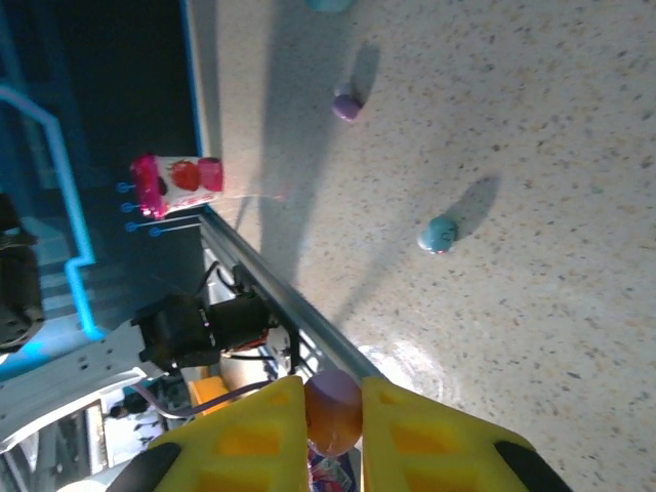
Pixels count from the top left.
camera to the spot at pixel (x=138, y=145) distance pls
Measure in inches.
26.7 in
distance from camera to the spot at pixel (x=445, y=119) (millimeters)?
214 mm
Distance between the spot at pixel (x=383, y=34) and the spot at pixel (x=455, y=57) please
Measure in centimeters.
6.0 cm
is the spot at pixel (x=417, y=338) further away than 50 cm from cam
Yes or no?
no
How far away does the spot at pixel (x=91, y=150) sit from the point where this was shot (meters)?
0.645 m
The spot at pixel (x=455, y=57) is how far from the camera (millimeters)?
200 mm
